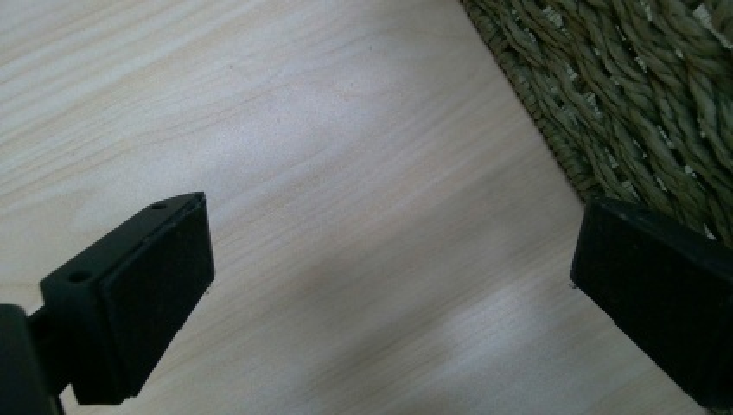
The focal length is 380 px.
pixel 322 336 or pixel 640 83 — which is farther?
pixel 322 336

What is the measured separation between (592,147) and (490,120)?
3.4cm

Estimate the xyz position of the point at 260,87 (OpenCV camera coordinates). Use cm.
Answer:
(-3.8, -4.3, 13.4)

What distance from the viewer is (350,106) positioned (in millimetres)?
134

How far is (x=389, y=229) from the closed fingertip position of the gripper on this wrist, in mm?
20

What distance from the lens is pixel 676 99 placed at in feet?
0.283

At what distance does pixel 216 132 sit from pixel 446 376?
0.116m

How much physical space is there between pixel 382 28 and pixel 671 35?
0.087 m

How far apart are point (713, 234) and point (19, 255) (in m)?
0.211

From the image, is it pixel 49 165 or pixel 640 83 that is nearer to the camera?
pixel 640 83

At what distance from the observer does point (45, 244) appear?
5.08 inches

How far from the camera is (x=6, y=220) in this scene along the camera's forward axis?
0.425 ft

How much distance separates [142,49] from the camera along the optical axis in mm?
135

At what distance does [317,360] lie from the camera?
0.127m

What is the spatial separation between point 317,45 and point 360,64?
17mm

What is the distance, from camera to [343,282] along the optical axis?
0.129 metres

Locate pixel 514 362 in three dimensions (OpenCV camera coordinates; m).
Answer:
(0.050, 0.053, 0.127)

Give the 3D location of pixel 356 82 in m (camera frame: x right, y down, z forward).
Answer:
(-0.004, -0.045, 0.135)

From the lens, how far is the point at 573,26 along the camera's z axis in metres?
0.101

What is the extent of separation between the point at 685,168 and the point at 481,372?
0.277 feet

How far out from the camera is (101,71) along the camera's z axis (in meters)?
0.134

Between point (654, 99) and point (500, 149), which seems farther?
point (500, 149)

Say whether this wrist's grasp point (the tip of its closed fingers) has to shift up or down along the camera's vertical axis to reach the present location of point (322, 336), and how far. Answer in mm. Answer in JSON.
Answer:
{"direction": "down", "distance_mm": 42}

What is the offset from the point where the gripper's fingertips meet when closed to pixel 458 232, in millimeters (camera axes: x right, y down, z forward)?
(22, 7, 19)

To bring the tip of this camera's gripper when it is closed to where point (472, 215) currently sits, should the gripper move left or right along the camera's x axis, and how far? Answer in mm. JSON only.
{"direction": "right", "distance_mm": 27}
